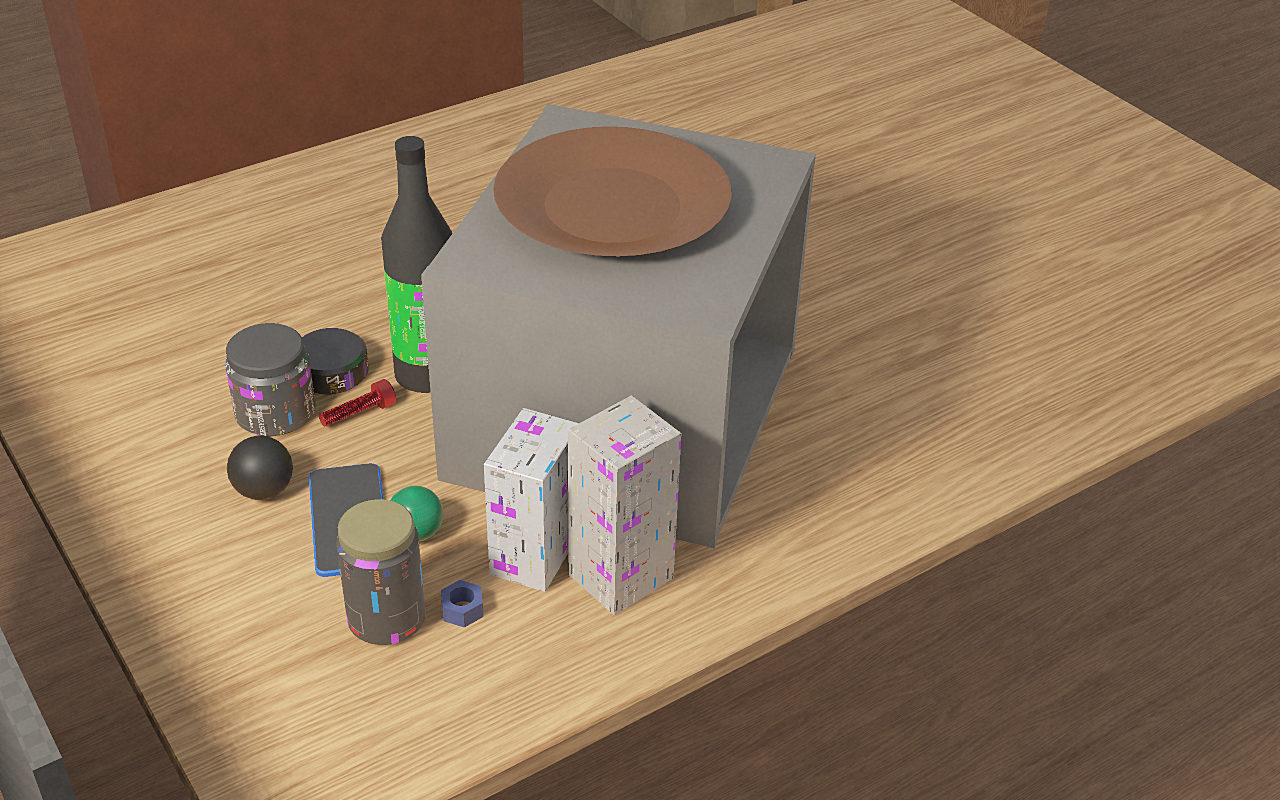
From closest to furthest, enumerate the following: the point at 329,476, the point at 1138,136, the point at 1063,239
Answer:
the point at 329,476 < the point at 1063,239 < the point at 1138,136

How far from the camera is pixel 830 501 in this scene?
1.672 m

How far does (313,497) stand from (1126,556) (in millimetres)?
1651

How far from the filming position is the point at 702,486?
61.67 inches

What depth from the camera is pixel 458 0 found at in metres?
2.899

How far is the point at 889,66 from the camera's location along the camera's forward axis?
2400 mm

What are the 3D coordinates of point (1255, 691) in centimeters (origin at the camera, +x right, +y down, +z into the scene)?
(98.8, 46.8, 255.5)

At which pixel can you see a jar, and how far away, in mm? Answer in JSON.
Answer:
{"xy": [381, 572], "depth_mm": 1437}

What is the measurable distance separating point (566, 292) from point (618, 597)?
0.974 feet

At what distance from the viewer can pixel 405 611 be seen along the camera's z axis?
1482 millimetres

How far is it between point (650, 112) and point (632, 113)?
26 mm

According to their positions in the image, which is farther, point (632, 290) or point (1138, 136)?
point (1138, 136)

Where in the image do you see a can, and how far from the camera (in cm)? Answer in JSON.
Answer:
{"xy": [336, 359], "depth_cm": 177.7}

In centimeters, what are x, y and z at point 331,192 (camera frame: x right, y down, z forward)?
(-40.7, -27.4, 210.0)

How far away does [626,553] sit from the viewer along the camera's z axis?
59.01 inches

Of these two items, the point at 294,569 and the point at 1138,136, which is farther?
the point at 1138,136

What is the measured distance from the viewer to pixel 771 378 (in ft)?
5.907

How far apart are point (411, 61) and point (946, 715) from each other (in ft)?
4.898

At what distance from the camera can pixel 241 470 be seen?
1610mm
